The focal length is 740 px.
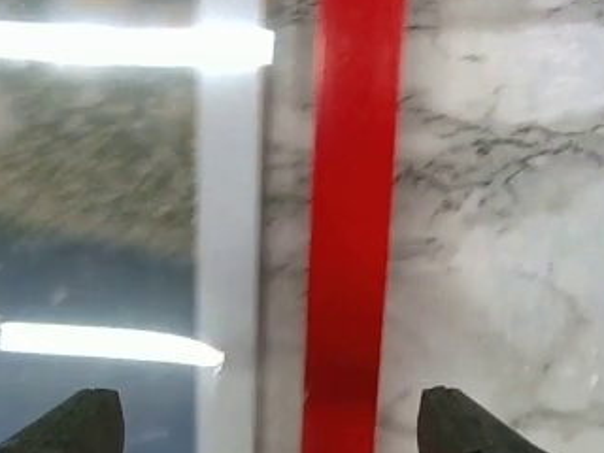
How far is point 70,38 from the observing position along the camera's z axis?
19.7 cm

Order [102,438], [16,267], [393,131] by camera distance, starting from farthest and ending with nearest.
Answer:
1. [16,267]
2. [393,131]
3. [102,438]

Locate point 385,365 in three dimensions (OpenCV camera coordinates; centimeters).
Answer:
(2.4, 3.9, 20.7)

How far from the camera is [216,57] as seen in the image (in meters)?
0.20

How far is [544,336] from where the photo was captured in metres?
0.20

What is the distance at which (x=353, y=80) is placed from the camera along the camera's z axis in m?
0.19

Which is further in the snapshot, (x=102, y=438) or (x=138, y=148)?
(x=138, y=148)

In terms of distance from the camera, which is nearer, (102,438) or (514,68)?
(102,438)

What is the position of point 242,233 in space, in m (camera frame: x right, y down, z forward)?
(-0.016, 0.002, 0.201)

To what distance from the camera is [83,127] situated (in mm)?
200

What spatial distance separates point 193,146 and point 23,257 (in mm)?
58

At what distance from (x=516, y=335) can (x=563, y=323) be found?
1.3cm

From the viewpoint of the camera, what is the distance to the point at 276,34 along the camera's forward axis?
19.5cm

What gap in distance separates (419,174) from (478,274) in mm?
32

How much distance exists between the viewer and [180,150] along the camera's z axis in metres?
0.20

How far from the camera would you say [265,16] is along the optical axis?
0.635 feet

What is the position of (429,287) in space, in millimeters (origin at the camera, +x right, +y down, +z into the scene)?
(35, 17, 203)

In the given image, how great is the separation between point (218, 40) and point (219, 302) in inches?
2.71

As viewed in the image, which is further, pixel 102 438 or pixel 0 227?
pixel 0 227

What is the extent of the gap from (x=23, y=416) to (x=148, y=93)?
101 millimetres

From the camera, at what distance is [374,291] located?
0.625 feet

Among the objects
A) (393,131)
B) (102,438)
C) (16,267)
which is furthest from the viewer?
(16,267)

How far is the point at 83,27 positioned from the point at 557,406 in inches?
6.44
